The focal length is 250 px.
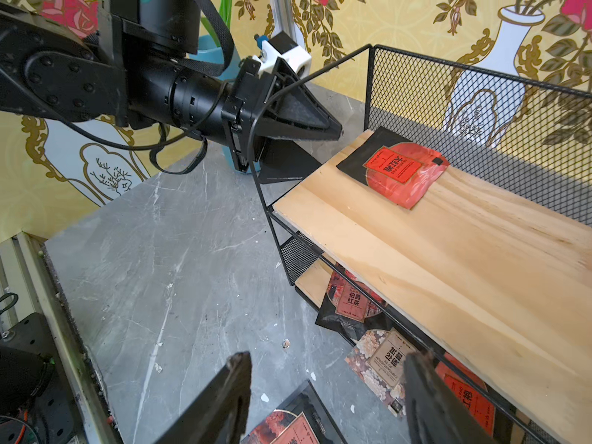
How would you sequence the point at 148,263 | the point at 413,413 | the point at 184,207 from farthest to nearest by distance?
the point at 184,207 → the point at 148,263 → the point at 413,413

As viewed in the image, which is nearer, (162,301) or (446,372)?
(446,372)

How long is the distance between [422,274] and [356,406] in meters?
0.186

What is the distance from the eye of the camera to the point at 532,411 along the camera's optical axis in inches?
4.82

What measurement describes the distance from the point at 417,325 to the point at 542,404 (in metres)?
0.071

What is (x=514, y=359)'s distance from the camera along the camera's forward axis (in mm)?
137

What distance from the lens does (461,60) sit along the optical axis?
17.85 inches

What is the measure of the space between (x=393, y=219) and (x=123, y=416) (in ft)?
1.232

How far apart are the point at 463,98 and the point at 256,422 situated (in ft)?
2.032

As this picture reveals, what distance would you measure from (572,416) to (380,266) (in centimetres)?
12.6

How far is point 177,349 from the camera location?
35.0 centimetres

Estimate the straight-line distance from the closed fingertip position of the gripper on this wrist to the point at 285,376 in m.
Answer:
0.247

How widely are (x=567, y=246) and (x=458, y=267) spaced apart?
87 millimetres

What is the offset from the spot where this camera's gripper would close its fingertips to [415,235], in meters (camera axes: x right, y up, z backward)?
(0.089, 0.041, -0.104)

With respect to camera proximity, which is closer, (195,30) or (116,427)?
(195,30)

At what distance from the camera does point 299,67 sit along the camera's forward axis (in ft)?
0.814

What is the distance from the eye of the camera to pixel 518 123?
16.91 inches

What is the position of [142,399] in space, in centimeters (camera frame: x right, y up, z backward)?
(-18.4, -20.1, -32.3)

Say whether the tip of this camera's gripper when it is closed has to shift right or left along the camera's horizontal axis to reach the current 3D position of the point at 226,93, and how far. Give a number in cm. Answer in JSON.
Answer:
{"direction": "left", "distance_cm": 7.2}

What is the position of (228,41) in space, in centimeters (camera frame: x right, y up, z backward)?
(-6.1, 15.6, -24.0)

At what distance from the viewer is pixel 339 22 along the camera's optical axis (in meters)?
0.593

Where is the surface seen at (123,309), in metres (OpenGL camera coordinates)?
(-0.256, -0.123, -0.403)

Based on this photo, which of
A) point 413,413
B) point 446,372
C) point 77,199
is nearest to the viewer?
point 413,413

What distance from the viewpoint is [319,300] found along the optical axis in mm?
339

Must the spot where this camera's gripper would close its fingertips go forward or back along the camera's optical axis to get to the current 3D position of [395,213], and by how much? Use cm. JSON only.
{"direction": "forward", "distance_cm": 12.0}

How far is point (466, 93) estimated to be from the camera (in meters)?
0.469

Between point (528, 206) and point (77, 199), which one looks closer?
point (528, 206)
